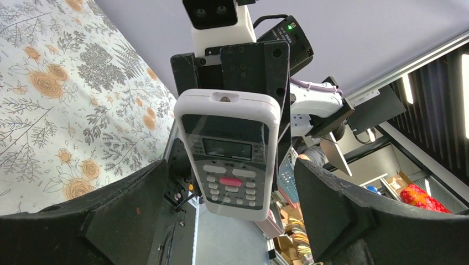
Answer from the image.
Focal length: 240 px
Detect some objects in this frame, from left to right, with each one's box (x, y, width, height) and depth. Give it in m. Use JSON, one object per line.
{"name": "cardboard box", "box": [386, 171, 27, 24], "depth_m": 3.843}
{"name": "red plastic bag", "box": [400, 184, 51, 29], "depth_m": 3.297}

